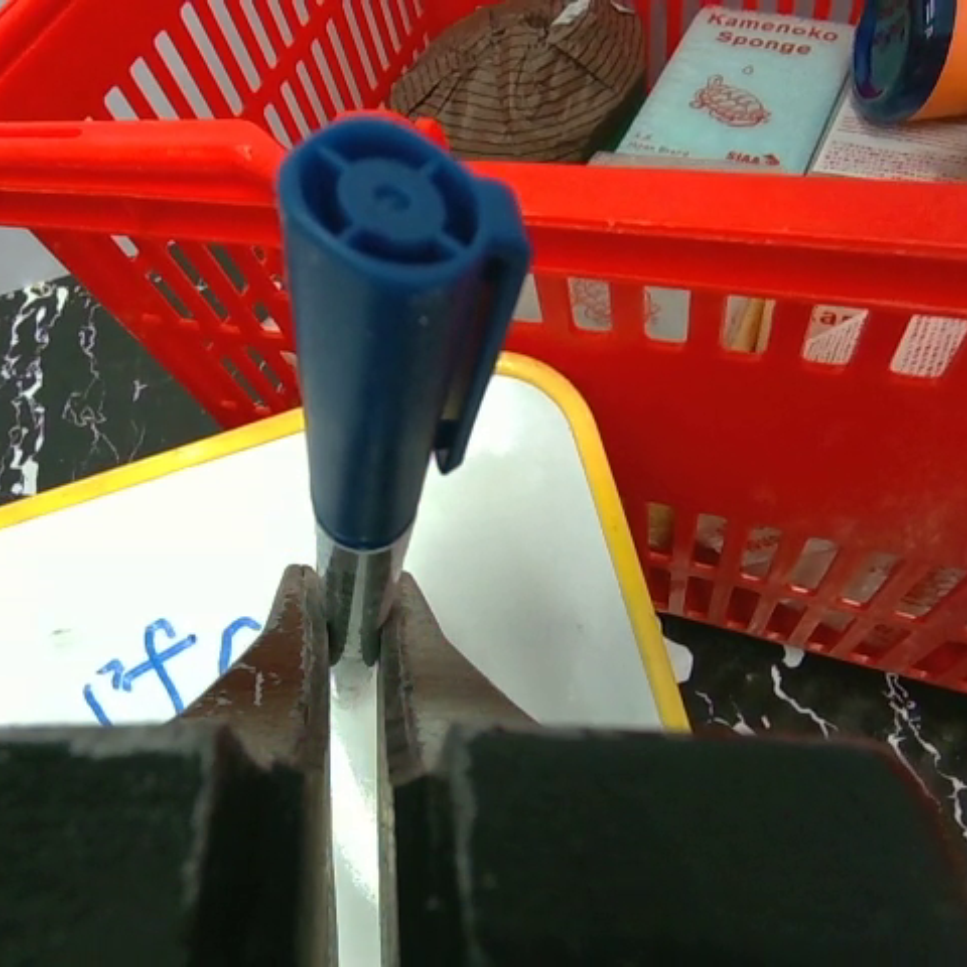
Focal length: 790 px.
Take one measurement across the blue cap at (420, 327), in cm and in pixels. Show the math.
True span ≈ 1.6 cm
Edges: (296, 341), (510, 317)
Span in pixels = √((510 − 296)² + (341 − 317)²) = 215 px
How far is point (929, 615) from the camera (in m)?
0.232
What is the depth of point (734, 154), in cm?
30.5
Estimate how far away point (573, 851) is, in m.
0.031
